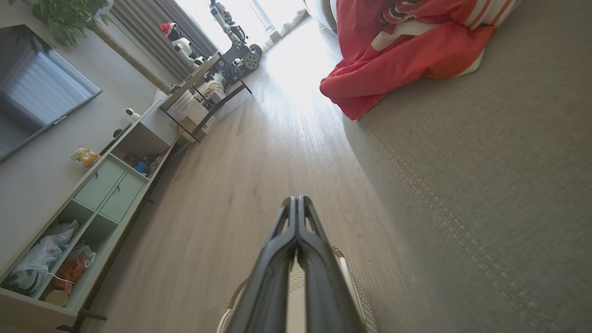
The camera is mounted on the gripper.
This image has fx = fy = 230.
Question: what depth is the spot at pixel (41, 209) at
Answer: roughly 4.8 ft

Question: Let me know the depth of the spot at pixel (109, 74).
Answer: roughly 8.3 ft

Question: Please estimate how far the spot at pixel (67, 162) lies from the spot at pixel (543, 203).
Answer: roughly 8.2 ft

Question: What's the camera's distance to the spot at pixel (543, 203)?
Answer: roughly 0.5 ft

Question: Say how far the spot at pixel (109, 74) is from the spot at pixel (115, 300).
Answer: roughly 8.0 ft

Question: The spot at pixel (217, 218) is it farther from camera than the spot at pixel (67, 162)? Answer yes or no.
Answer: no

